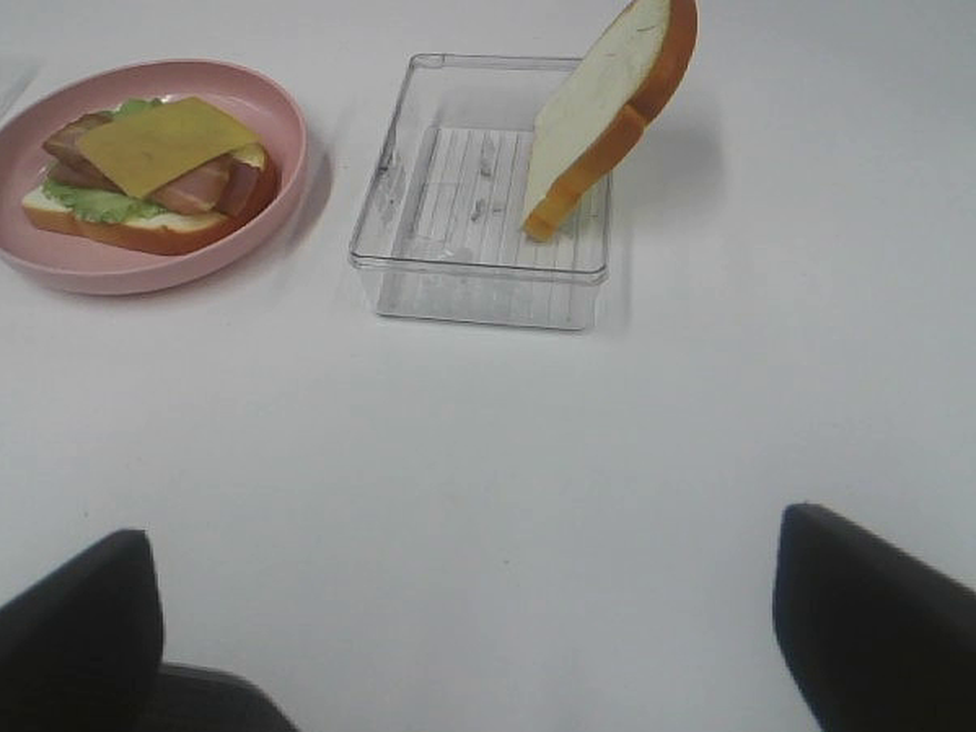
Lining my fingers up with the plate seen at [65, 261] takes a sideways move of 22.0 centimeters left.
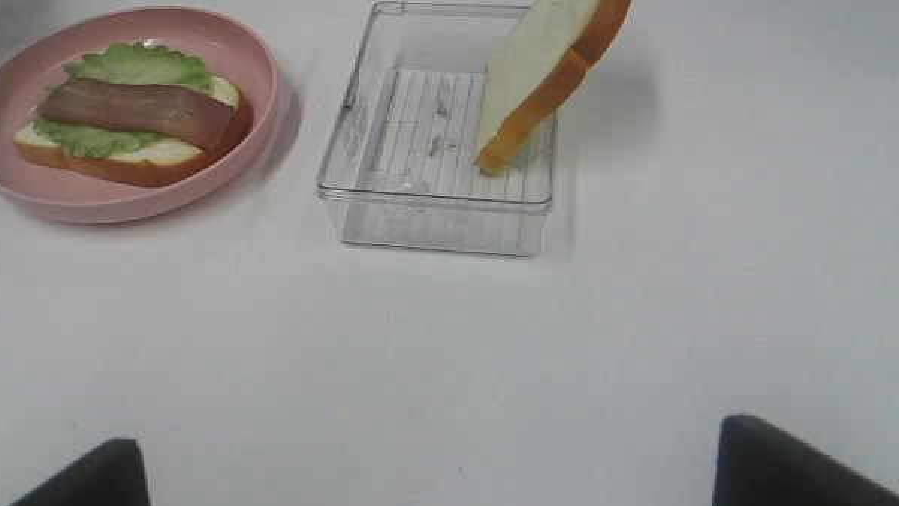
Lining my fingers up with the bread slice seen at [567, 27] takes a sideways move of 8.9 centimeters right.
